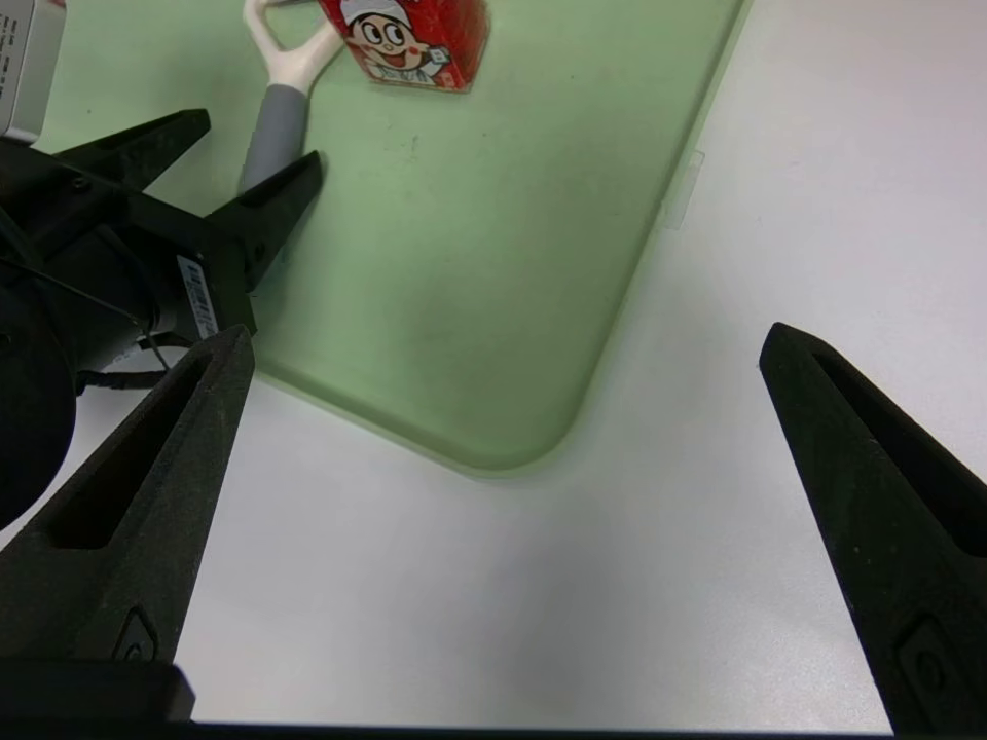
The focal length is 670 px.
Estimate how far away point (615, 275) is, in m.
0.244
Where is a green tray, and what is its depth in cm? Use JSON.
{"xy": [439, 299], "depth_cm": 26.4}
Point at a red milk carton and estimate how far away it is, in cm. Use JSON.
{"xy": [416, 39], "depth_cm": 24.2}
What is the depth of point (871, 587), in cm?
8.1
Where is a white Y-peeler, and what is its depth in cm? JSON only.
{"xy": [298, 65], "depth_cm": 28.8}
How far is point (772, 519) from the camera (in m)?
0.218
